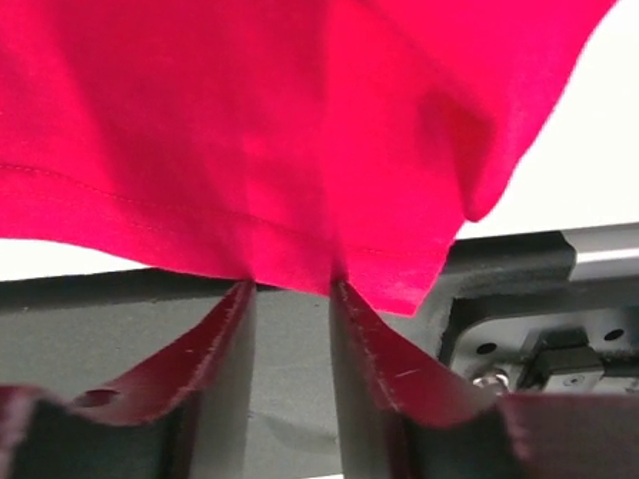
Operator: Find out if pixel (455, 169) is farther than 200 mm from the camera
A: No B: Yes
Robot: A
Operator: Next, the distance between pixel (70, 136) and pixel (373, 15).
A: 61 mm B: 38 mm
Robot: A
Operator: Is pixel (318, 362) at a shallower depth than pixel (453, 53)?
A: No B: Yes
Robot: A
